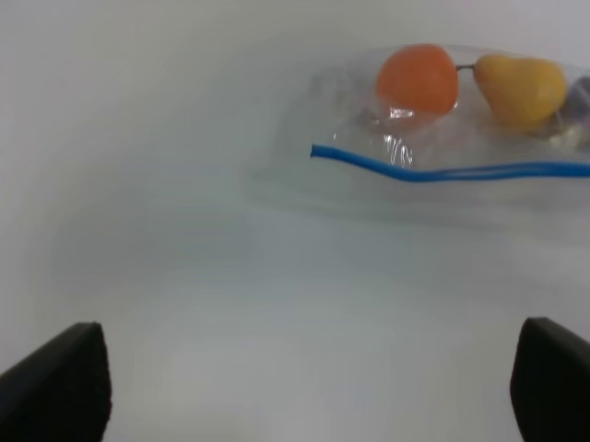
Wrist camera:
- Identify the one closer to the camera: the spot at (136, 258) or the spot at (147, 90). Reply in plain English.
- Of the spot at (136, 258) and the spot at (147, 90), the shallower in depth is the spot at (136, 258).
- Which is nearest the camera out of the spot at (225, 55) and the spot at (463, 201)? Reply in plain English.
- Weighing the spot at (225, 55) against the spot at (463, 201) for camera distance, the nearer is the spot at (463, 201).
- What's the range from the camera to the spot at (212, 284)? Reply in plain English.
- The depth of the spot at (212, 284) is 19.0in.
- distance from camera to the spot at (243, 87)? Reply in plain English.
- Along the camera's viewing axis, the spot at (243, 87) is 24.0in out.
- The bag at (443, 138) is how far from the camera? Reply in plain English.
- From where the picture was taken, the bag at (443, 138) is about 21.5in away.
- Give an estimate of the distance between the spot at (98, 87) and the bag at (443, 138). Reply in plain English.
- The spot at (98, 87) and the bag at (443, 138) are 14.5in apart.
